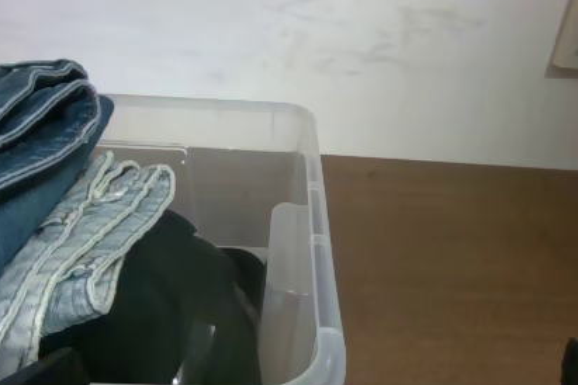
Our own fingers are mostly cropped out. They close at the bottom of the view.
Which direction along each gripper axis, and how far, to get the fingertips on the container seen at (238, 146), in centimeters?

It's 5.4 centimeters left, 3.7 centimeters down and 28.0 centimeters forward.

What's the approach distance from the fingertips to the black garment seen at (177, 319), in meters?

Looks like 0.100 meters.

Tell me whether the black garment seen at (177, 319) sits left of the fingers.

yep

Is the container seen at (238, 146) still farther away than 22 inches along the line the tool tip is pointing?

nope

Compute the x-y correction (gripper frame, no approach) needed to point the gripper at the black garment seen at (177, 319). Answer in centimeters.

It's 6.0 centimeters left and 6.6 centimeters down.

